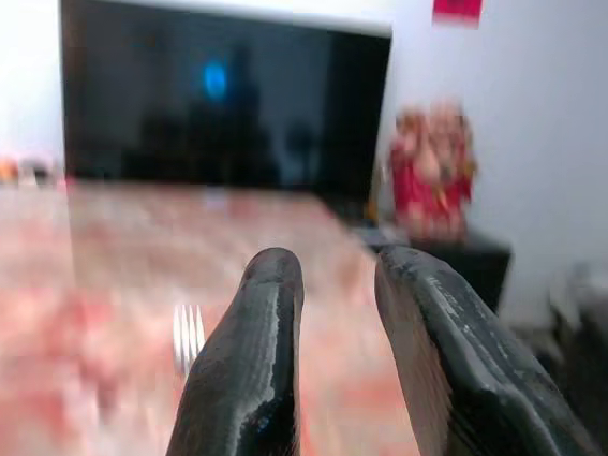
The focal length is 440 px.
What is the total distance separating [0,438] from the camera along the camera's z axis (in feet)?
0.76

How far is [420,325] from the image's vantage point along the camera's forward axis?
0.07m

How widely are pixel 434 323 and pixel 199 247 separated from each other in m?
0.54

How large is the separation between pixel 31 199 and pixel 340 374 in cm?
73.8

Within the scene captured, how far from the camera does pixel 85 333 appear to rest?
0.34 metres

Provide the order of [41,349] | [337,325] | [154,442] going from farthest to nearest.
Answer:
[337,325]
[41,349]
[154,442]

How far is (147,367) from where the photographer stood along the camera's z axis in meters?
0.30

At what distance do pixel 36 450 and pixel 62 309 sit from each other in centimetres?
17.0

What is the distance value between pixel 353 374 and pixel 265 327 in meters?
0.27

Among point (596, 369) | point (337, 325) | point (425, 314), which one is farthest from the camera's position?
point (596, 369)

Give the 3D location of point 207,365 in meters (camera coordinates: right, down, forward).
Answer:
(-0.014, 0.020, 0.061)

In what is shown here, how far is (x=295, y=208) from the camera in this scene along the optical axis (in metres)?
0.88

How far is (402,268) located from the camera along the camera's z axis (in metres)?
0.08

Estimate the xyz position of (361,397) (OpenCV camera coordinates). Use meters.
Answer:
(0.039, 0.115, 0.294)

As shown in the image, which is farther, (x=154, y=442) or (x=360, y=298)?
(x=360, y=298)

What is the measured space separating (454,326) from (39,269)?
498mm

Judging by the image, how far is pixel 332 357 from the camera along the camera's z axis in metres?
0.34

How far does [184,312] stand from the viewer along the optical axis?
387 mm

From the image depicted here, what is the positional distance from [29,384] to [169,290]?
0.17 m

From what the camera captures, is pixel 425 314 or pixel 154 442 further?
pixel 154 442

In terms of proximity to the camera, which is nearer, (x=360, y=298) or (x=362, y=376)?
(x=362, y=376)

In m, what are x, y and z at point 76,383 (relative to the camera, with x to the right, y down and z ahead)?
(-0.151, 0.103, 0.279)

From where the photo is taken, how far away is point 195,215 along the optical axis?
764 mm
